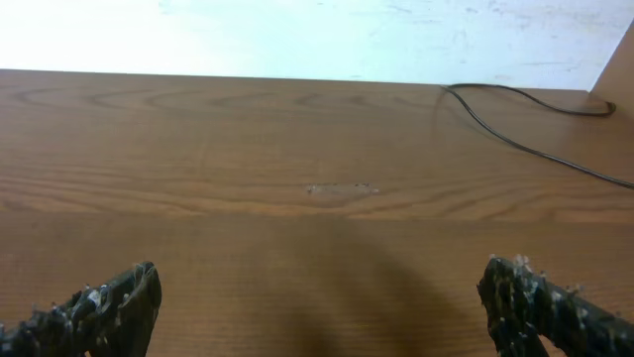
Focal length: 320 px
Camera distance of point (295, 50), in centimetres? approx. 56.6 cm
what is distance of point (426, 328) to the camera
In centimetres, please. approx. 24.4 cm
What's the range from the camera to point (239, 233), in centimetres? approx. 30.9 cm
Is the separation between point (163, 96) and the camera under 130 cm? yep
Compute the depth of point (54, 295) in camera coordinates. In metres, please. approx. 0.253 m
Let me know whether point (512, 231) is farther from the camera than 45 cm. nope
